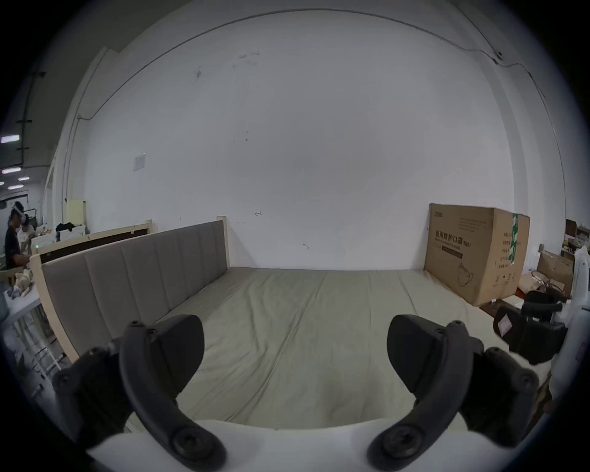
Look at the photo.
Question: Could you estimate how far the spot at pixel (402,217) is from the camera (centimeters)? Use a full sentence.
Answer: In camera coordinates, the spot at pixel (402,217) has a depth of 108.3 centimetres.

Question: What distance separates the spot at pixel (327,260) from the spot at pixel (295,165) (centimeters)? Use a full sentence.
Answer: The spot at pixel (295,165) lies at a distance from the spot at pixel (327,260) of about 68.8 centimetres.

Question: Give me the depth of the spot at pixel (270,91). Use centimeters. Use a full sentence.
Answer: From the lens, the spot at pixel (270,91) is about 100.9 centimetres away.

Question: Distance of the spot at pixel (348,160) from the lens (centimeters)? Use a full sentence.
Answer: The scene depth at the spot at pixel (348,160) is 105.9 centimetres.

